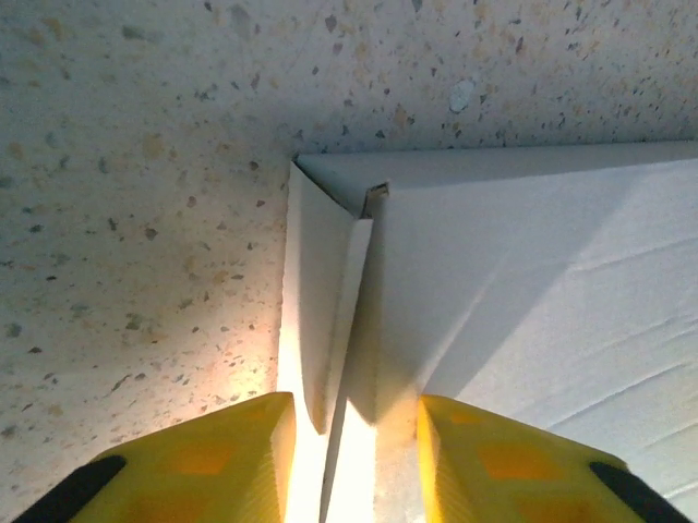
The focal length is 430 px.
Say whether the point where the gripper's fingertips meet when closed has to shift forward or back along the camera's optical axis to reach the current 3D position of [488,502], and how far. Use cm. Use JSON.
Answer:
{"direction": "back", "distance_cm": 4.0}

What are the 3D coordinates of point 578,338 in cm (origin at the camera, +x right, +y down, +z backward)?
(7.3, 2.5, -13.5)

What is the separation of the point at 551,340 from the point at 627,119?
0.285 ft

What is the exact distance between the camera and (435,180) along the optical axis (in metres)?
0.086

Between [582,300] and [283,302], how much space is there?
89mm

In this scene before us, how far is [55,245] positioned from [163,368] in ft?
0.127

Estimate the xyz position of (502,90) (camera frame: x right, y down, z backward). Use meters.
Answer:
(0.040, -0.044, -0.110)

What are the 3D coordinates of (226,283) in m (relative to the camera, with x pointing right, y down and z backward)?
(-0.028, 0.005, -0.095)

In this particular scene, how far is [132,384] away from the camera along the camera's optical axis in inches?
3.78

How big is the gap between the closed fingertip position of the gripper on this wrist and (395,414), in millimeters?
13

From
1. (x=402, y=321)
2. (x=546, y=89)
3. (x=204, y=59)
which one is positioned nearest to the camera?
(x=204, y=59)

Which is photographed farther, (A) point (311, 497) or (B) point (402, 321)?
(A) point (311, 497)

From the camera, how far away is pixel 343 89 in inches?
3.37

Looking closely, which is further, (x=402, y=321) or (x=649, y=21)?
(x=649, y=21)

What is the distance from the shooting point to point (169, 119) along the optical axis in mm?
71

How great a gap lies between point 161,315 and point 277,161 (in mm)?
41

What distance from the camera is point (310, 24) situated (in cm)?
7.6

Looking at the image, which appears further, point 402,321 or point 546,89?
point 546,89

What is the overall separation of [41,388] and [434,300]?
83 mm

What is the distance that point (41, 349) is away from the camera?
0.080 meters

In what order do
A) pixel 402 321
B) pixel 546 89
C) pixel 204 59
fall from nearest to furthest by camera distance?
pixel 204 59
pixel 402 321
pixel 546 89

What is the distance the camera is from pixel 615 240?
0.403ft

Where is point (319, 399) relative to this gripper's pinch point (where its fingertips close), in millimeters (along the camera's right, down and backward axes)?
(-9, 0, -10)

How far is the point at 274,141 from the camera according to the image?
0.084 metres

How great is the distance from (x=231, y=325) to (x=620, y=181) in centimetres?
10.9

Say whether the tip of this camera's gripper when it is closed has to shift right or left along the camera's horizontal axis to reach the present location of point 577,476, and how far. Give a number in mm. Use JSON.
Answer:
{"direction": "right", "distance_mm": 31}

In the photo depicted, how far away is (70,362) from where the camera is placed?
0.085 m
